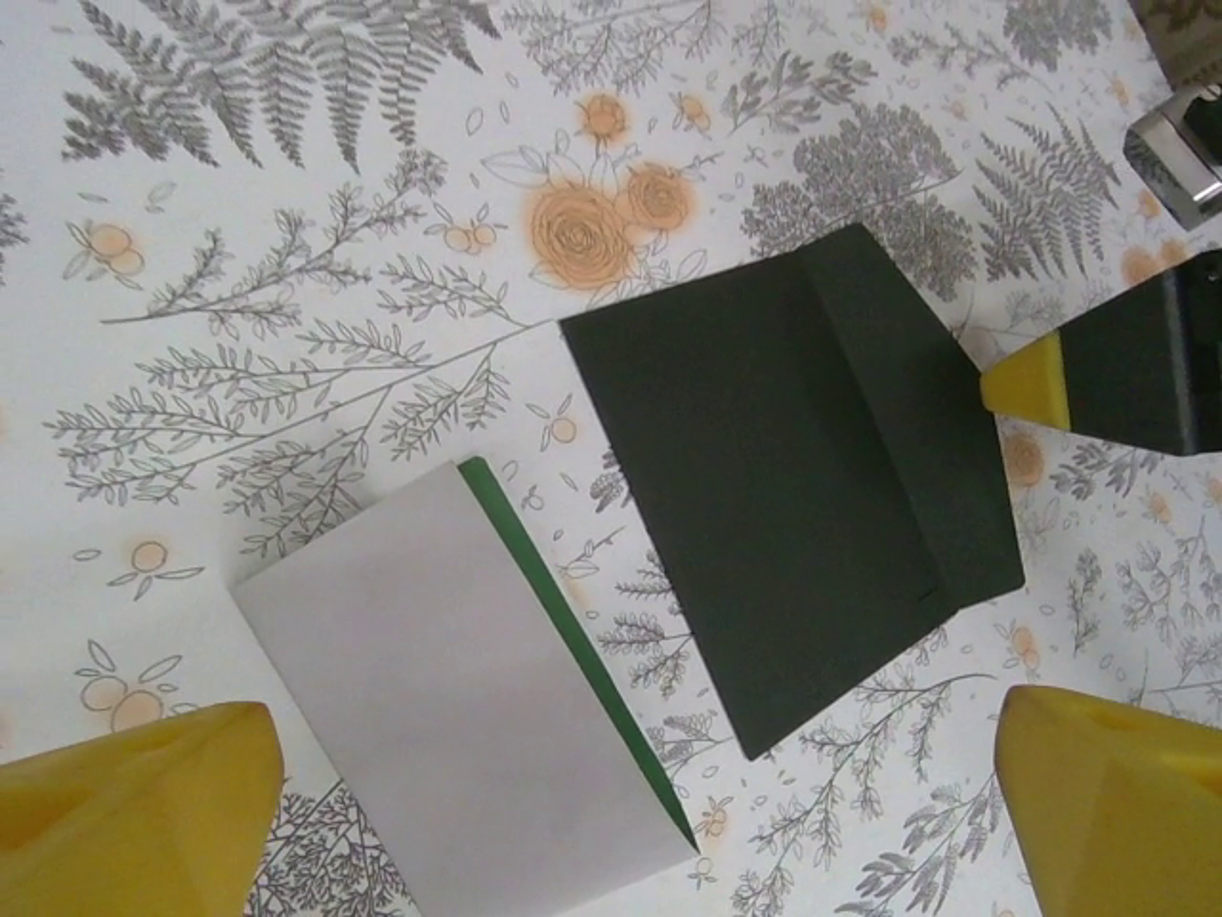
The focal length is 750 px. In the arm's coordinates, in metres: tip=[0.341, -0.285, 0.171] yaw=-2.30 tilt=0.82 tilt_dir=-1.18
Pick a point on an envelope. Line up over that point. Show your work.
Envelope: at (783, 507)
Where the gripper would land: (440, 698)
Gap right in the picture ≈ 0.138 m
Gap up in the picture ≈ 0.068 m
Picture right, in the arm's axes = (cos(yaw), sin(yaw)) = (cos(-2.30), sin(-2.30)) = (-0.666, -0.746)
Picture up, in the arm's axes = (-sin(yaw), cos(yaw)) = (0.746, -0.666)
Move = gap right × picture right + gap up × picture up = 0.138 × (-0.666, -0.746) + 0.068 × (0.746, -0.666) = (-0.041, -0.148) m
Target = tip + move = (0.341, -0.285) + (-0.041, -0.148) = (0.300, -0.433) m
Distance to move = √((-0.041)² + (-0.148)²) = 0.154 m
Lined up before the move (within 0.02 m)? 0.154 ≥ 0.02, so no
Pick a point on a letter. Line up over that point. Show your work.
Letter: at (440, 709)
Where the gripper would land: (440, 698)
Gap right in the picture ≈ 0.001 m
Gap up in the picture ≈ -0.003 m
Picture right, in the arm's axes = (cos(yaw), sin(yaw)) = (cos(-2.30), sin(-2.30)) = (-0.666, -0.746)
Picture up, in the arm's axes = (-sin(yaw), cos(yaw)) = (0.746, -0.666)
Move = gap right × picture right + gap up × picture up = 0.001 × (-0.666, -0.746) + (-0.003) × (0.746, -0.666) = (-0.003, 0.001) m
Target = tip + move = (0.341, -0.285) + (-0.003, 0.001) = (0.338, -0.284) m
Distance to move = √((-0.003)² + 0.001²) = 0.003 m
Lined up before the move (within 0.02 m)? 0.003 < 0.02, so yes
